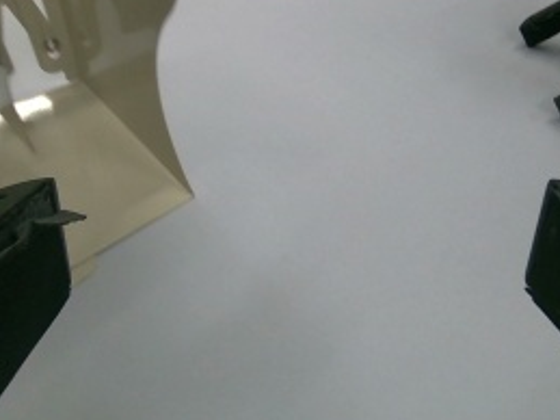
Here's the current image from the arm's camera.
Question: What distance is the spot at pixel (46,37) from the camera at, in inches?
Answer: about 11.3in

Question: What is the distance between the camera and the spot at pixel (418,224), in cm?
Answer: about 26.4cm

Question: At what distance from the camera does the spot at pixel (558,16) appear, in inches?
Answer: about 14.8in

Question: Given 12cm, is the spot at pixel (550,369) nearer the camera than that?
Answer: no

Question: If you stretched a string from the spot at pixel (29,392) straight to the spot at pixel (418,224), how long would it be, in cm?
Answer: about 20.7cm

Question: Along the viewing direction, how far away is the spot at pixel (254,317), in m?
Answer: about 0.222m

